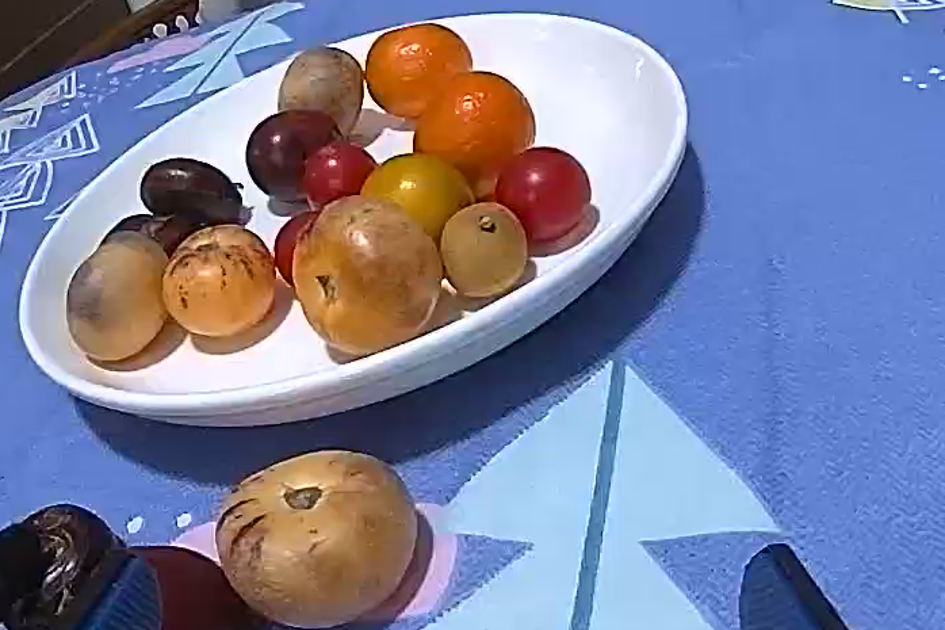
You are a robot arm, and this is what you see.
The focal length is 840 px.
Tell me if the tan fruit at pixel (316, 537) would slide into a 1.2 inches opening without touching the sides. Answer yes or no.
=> no
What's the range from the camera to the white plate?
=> 12.2 inches
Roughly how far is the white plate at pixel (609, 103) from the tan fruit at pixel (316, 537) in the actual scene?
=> 8.2 inches
